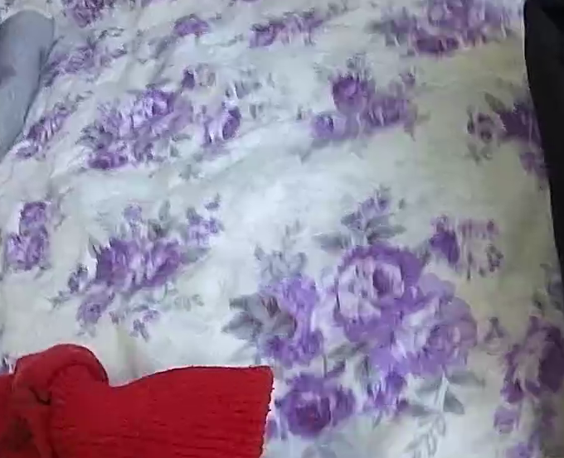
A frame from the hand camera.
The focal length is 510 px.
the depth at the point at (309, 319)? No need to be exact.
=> 14 centimeters.
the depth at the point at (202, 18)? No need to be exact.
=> 30 centimeters.
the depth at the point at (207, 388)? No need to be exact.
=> 10 centimeters.
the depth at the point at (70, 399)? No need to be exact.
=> 10 centimeters.
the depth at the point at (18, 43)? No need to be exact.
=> 35 centimeters.
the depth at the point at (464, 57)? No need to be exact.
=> 20 centimeters.
